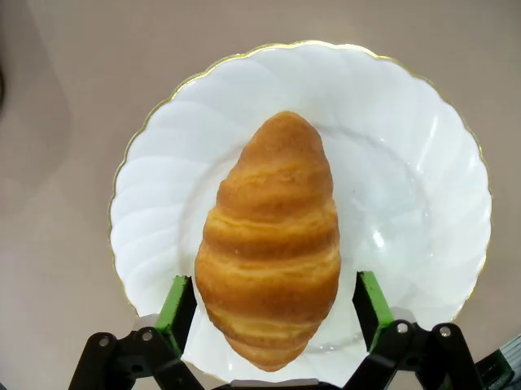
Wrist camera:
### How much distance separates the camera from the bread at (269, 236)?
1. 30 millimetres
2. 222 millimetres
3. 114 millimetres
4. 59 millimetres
3.

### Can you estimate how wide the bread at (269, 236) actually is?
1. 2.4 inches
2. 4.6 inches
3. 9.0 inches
1.

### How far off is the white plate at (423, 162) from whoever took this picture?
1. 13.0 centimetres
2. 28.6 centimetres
1.

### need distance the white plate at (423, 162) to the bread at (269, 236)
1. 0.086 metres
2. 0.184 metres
1.

